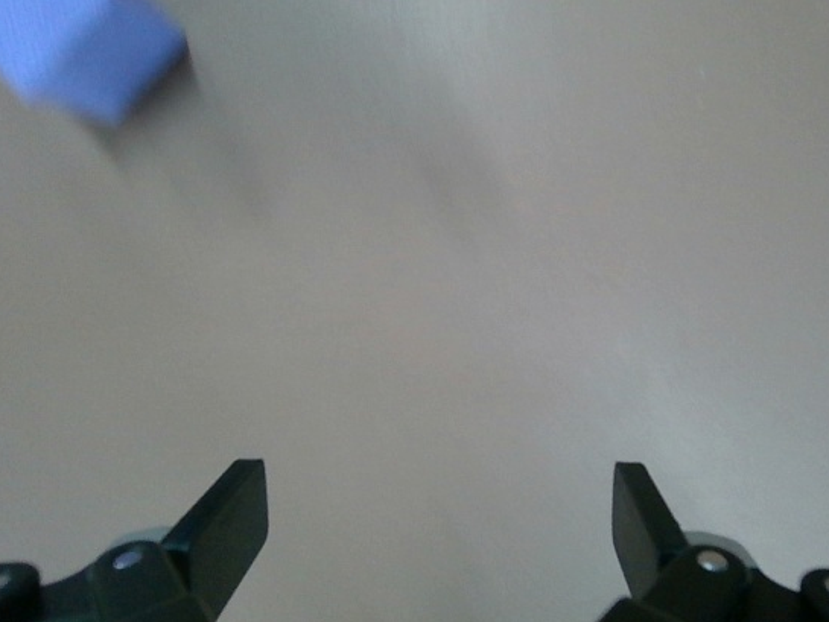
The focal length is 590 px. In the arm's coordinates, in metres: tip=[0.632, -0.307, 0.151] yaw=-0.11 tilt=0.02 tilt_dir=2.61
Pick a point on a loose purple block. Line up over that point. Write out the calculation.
Loose purple block: pixel (79, 31)
Spot straight below the gripper: (462, 364)
Gap right in the picture ≈ -0.160 m
Gap up in the picture ≈ 0.163 m
Picture right, in the arm's axes = (cos(yaw), sin(yaw)) = (cos(-0.11), sin(-0.11)) = (0.994, -0.110)
Picture up, in the arm's axes = (-sin(yaw), cos(yaw)) = (0.110, 0.994)
Move = gap right * picture right + gap up * picture up = -0.160 * (0.994, -0.110) + 0.163 * (0.110, 0.994) = (-0.141, 0.180) m
New position = tip + move = (0.632, -0.307) + (-0.141, 0.180) = (0.491, -0.127) m
Distance to move = sqrt((-0.141)^2 + 0.180^2) = 0.229 m
Lined up before the move (within 0.02 m)? 0.229 >= 0.02, so no
